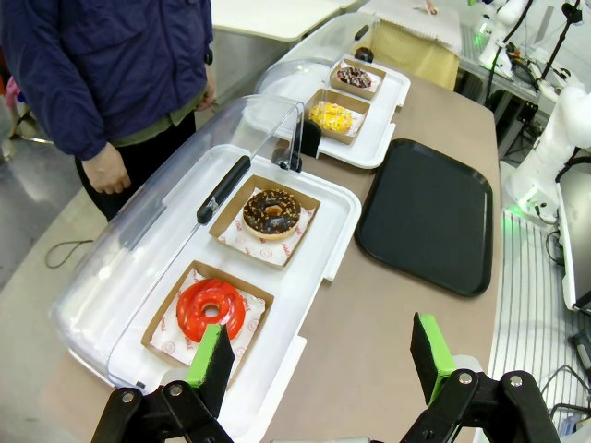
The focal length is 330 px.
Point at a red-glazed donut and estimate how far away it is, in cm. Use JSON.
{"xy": [208, 293], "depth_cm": 43.1}
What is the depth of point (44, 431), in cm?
72.2
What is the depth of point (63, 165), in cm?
174.1
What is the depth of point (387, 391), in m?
0.419
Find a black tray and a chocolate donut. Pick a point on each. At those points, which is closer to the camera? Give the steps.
Black tray: at (426, 225), depth ≈ 59.2 cm
Chocolate donut: at (271, 211), depth ≈ 53.6 cm
Depths: 53.6 < 59.2
Answer: chocolate donut
